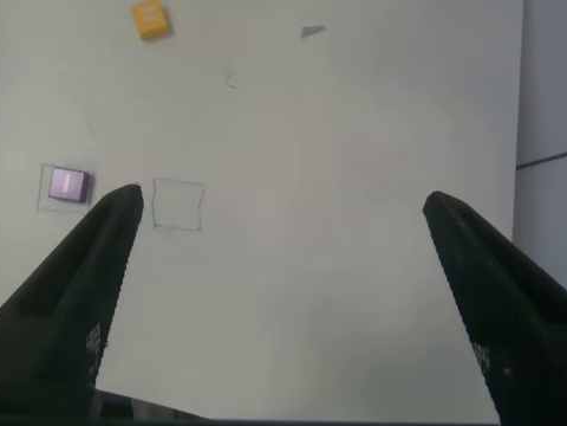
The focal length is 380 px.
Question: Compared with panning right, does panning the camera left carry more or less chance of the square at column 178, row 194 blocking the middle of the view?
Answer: More

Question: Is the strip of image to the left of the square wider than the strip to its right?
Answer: No

